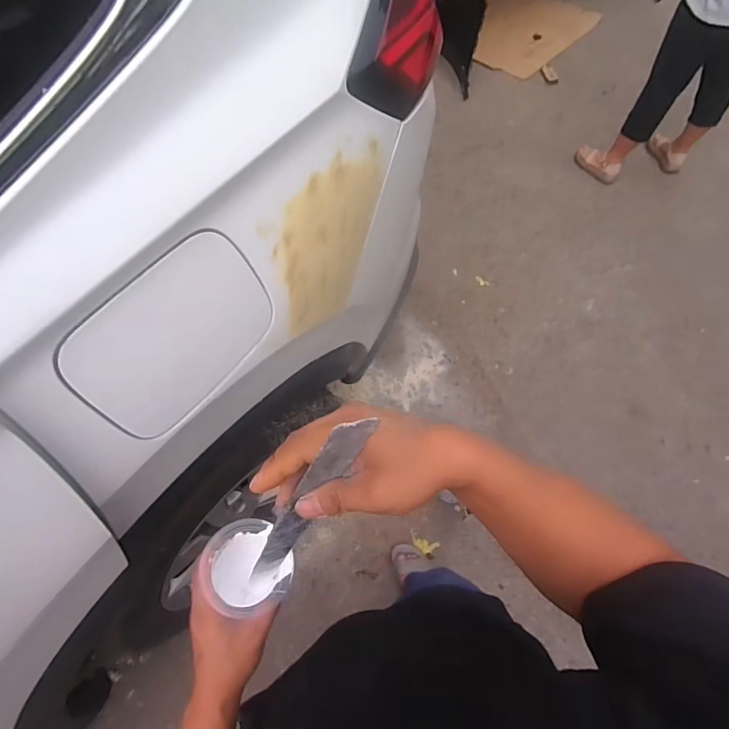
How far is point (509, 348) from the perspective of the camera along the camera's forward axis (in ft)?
5.379

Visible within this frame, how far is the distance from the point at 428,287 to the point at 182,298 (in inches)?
55.33

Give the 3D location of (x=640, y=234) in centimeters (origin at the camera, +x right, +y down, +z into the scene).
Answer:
(120.1, -56.7, 188.9)

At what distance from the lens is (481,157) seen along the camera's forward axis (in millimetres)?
2199

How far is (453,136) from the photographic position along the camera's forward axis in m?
2.276

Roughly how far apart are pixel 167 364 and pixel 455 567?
1074 mm

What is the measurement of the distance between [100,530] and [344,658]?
0.284m

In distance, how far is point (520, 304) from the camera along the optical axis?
5.656 feet

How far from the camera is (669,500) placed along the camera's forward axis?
1.399 m

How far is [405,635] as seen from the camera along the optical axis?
0.474m

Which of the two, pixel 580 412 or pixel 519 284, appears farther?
pixel 519 284

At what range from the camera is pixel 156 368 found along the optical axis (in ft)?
1.590

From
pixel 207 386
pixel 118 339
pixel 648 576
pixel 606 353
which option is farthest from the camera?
pixel 606 353

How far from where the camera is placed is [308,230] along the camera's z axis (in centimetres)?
57.7

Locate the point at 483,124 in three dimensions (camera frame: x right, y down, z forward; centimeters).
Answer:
(64.1, -129.1, 233.8)

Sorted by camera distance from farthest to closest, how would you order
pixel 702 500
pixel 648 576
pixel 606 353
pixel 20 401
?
pixel 606 353 → pixel 702 500 → pixel 20 401 → pixel 648 576

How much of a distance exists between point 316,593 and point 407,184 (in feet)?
3.640

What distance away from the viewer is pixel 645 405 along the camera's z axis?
146.9 cm

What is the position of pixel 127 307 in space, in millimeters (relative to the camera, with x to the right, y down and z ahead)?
(-244, -59, 447)

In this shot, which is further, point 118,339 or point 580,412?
point 580,412

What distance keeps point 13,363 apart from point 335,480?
311 millimetres

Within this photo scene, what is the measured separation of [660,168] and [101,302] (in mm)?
2638

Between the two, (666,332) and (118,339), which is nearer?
(118,339)
